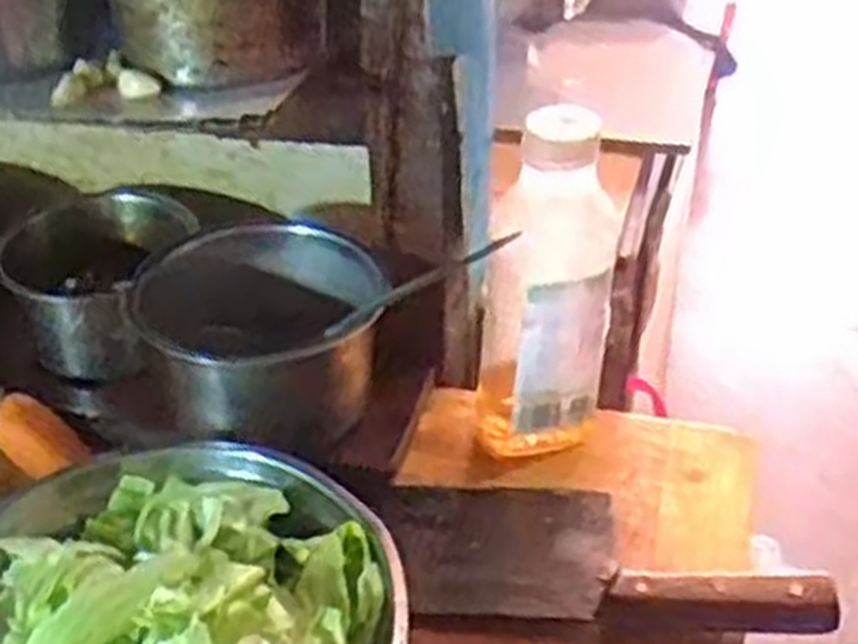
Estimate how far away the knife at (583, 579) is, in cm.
66.8
